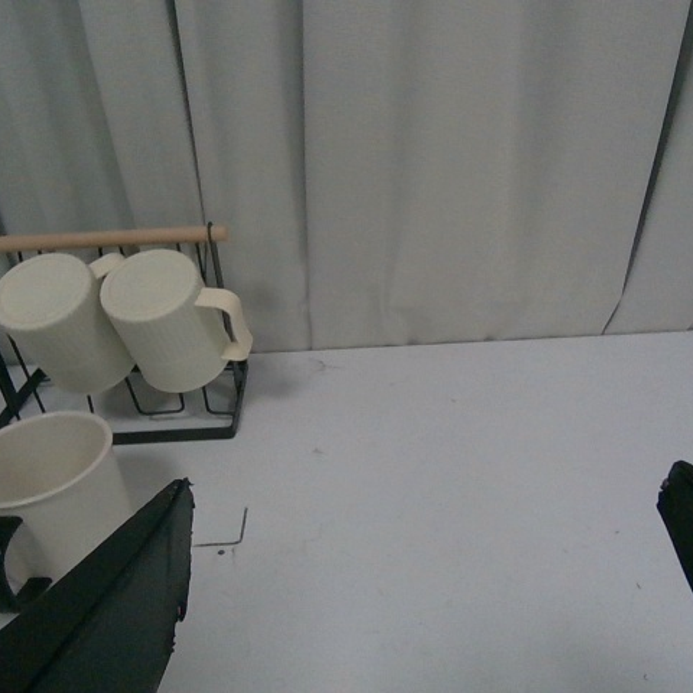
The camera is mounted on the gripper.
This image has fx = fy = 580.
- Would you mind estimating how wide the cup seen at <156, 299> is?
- 3 in
